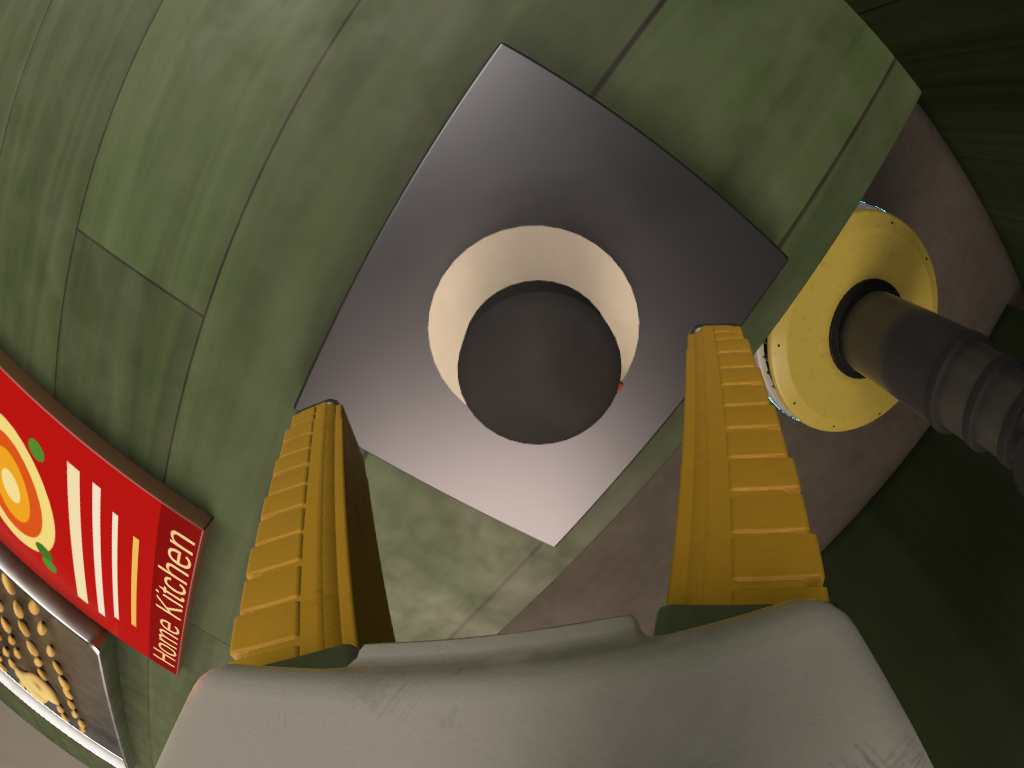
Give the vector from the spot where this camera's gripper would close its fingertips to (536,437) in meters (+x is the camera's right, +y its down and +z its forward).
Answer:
(0.008, 0.017, 0.025)

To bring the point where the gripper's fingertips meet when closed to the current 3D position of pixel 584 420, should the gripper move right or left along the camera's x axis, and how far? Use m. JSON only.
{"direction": "right", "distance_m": 0.027}

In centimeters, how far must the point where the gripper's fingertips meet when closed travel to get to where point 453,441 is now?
10.2

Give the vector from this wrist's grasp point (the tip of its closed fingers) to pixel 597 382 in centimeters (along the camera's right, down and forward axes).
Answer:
(3.1, -0.5, 1.5)

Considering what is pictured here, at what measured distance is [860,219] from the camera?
25.94 inches

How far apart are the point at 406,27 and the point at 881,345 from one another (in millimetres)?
776

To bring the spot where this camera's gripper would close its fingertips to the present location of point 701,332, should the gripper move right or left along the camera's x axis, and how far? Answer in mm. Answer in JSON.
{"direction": "right", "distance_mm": 60}

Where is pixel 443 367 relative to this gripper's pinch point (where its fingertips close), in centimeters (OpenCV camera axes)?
(-3.6, -1.3, 7.3)

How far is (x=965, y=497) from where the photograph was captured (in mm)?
903

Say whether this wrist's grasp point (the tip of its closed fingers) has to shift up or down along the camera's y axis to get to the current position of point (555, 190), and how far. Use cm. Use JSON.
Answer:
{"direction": "up", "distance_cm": 9.3}

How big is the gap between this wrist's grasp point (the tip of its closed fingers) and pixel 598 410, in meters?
0.039

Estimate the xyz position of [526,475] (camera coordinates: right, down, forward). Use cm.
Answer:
(0.8, 5.2, 26.9)

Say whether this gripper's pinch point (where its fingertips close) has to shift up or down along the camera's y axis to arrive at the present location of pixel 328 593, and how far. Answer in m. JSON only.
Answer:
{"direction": "down", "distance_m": 0.032}

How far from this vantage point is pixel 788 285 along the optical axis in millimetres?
242

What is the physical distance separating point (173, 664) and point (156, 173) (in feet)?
1.635

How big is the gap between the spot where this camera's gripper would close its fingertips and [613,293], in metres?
0.089

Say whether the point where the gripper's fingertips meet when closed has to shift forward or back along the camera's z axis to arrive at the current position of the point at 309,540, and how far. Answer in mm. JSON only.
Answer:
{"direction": "back", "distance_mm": 79}

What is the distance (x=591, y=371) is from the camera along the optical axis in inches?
7.15

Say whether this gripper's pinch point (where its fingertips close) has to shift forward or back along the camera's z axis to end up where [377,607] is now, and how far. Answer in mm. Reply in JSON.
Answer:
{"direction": "back", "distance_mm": 77}

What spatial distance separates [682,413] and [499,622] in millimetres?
215
